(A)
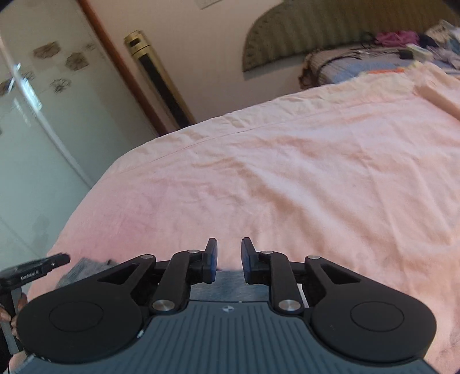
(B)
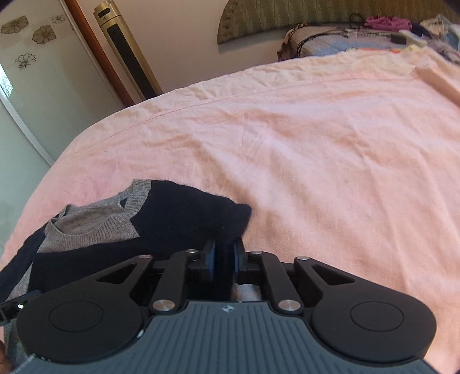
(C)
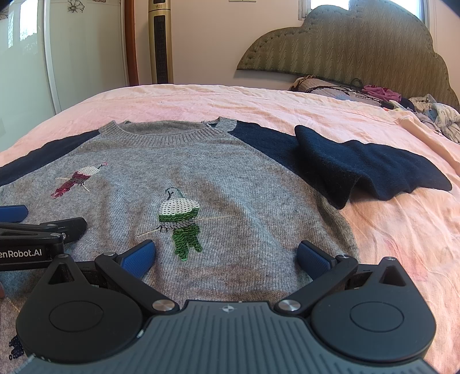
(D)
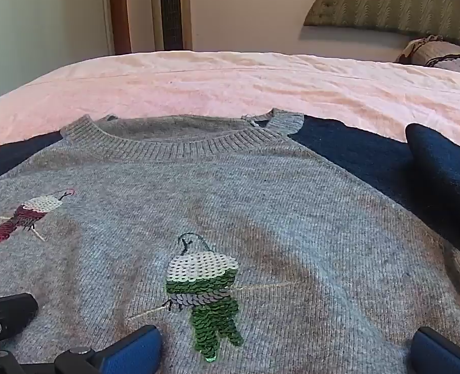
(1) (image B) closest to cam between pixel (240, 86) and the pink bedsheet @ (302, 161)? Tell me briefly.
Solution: The pink bedsheet @ (302, 161), I think.
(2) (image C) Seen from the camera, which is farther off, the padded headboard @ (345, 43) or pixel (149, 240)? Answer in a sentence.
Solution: That's the padded headboard @ (345, 43).
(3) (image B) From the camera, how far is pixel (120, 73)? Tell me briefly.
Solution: Around 1186 mm.
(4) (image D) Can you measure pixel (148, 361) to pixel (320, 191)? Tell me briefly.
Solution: 149 mm or so.
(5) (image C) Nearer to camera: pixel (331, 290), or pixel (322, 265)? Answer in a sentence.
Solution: Pretty sure it's pixel (331, 290).
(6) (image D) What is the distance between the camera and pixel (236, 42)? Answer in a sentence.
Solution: The camera is 1423 mm from pixel (236, 42).
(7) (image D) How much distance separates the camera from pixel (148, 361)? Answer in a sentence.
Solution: The camera is 121 mm from pixel (148, 361).
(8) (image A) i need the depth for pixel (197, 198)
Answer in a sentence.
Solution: I'd say 342 mm.
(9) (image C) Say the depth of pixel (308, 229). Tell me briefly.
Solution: Depth: 157 mm.
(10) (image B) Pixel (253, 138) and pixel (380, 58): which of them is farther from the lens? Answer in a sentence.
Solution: My answer is pixel (380, 58).
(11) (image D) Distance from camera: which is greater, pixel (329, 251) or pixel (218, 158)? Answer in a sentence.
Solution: That's pixel (218, 158).
